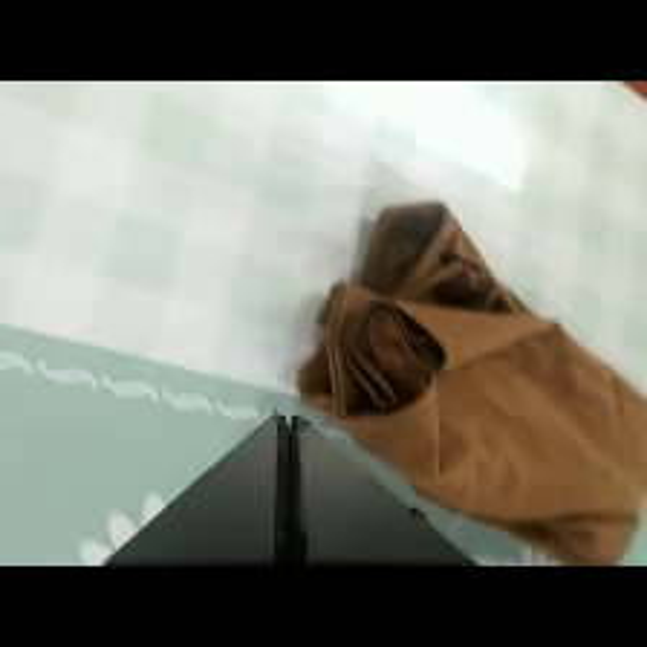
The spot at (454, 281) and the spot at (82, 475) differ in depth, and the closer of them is the spot at (82, 475).
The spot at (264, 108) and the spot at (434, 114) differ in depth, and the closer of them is the spot at (264, 108).
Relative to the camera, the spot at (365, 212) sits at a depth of 47.3 cm.
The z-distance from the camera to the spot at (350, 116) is 47.4 cm.
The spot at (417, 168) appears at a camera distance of 50.2 cm.
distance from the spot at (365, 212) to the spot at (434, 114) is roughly 10.6 cm
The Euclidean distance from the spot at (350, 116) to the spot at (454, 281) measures 13.3 cm.
